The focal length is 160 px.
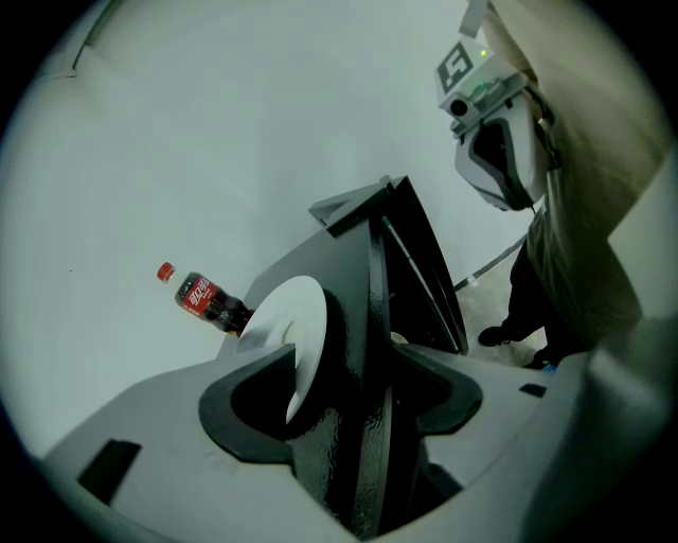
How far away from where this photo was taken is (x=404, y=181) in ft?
0.616

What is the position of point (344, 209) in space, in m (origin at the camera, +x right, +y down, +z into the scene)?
(0.002, -0.069, 0.172)

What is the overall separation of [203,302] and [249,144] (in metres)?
0.488

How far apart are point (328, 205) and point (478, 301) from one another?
1104 mm

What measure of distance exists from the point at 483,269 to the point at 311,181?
3.837 ft

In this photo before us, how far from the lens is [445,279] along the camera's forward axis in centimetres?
31.3

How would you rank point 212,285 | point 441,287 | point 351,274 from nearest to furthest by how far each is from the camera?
point 351,274 < point 212,285 < point 441,287

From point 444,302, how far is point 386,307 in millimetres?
331

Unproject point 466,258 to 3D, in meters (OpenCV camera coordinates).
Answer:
(0.725, -0.073, 0.800)

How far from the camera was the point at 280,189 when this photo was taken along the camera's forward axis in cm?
47.7

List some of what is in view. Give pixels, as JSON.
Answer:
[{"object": "plate", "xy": [290, 318]}]

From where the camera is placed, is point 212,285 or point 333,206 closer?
point 212,285

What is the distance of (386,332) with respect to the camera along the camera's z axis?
94mm

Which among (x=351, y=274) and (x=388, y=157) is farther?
(x=388, y=157)

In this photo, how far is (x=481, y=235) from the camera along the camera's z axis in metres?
0.719

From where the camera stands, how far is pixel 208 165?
37.9 cm

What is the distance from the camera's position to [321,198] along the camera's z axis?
0.517 meters

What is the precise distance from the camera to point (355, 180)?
49.6 centimetres
